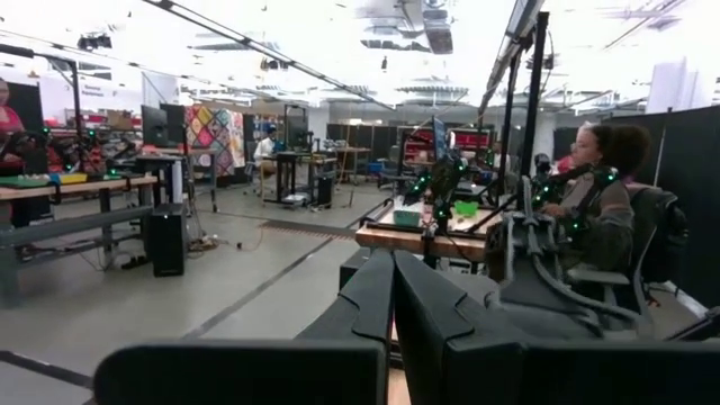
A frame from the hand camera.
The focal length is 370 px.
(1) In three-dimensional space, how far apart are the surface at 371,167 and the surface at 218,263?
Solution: 10.0 ft
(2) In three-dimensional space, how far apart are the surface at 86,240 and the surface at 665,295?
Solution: 18.1 ft
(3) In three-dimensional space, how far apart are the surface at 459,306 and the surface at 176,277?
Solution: 12.1 ft
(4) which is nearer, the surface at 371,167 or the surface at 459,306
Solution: The surface at 459,306
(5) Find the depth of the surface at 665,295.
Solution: 10.7 ft
